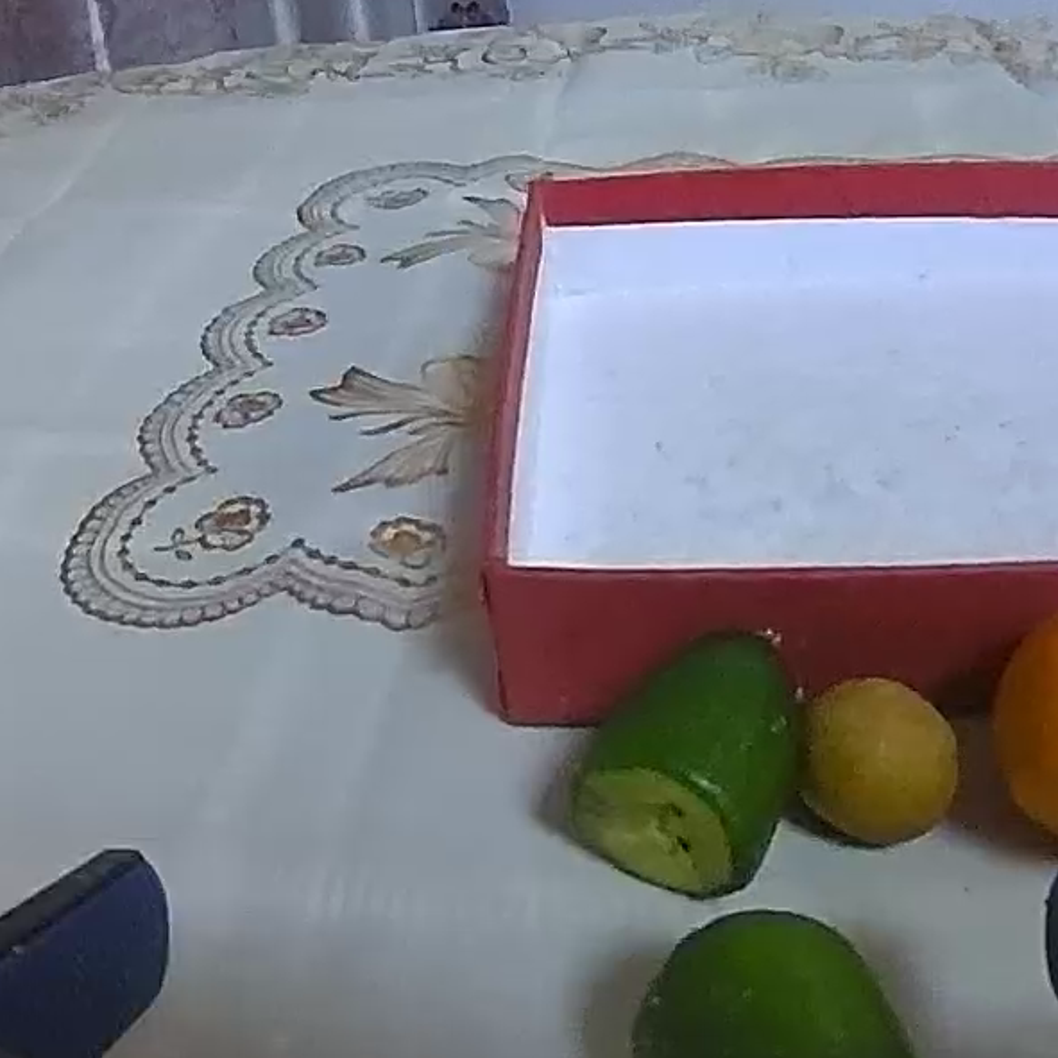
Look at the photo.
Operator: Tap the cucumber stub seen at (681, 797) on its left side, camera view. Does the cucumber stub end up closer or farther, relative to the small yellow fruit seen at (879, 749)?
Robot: Closer
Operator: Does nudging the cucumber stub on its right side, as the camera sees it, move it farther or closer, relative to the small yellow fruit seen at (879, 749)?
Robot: Farther
